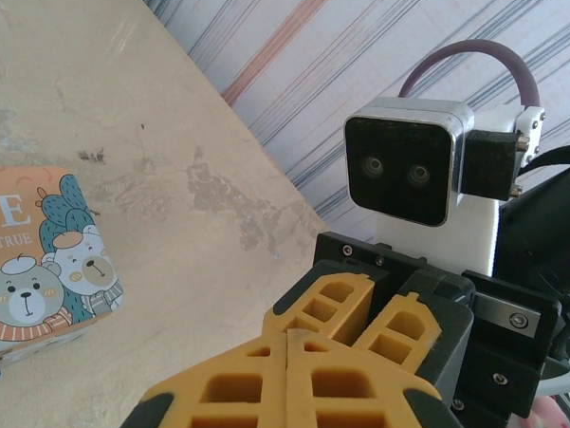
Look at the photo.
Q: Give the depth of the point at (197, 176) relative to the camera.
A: 20.6 inches.
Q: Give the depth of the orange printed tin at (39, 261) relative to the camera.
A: 9.9 inches.
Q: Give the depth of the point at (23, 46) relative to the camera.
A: 16.8 inches.
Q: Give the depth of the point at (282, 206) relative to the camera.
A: 24.9 inches.
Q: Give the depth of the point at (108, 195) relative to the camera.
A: 15.9 inches.
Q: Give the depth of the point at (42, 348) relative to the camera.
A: 11.2 inches.
